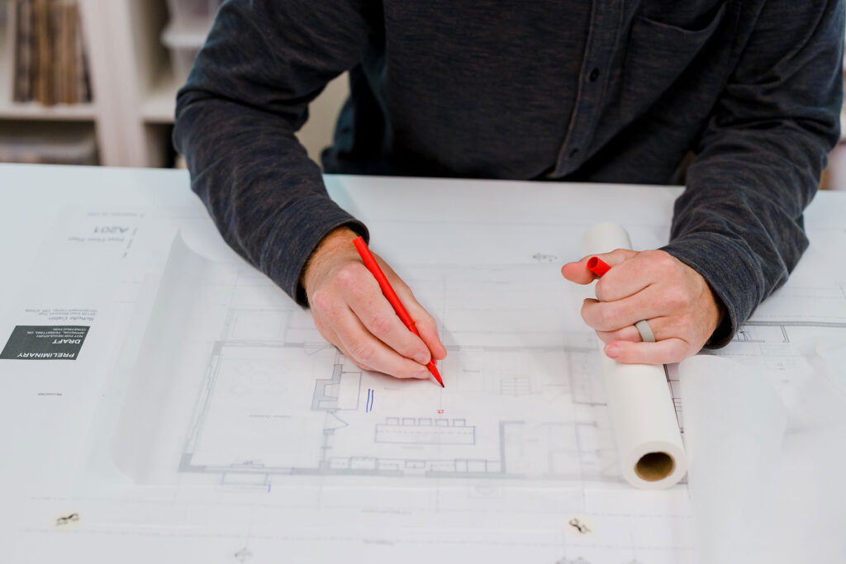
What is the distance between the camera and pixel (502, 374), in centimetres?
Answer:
101.7 centimetres, roughly.
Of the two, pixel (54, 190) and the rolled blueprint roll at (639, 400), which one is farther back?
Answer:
Pixel (54, 190), it's more distant.
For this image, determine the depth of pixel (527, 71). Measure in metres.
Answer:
It's roughly 1.220 metres from the lens.
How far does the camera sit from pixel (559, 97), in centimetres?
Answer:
Roughly 123.9 centimetres.
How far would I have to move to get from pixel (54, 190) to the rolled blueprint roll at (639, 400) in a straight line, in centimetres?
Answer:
About 63.7 centimetres, straight-line.
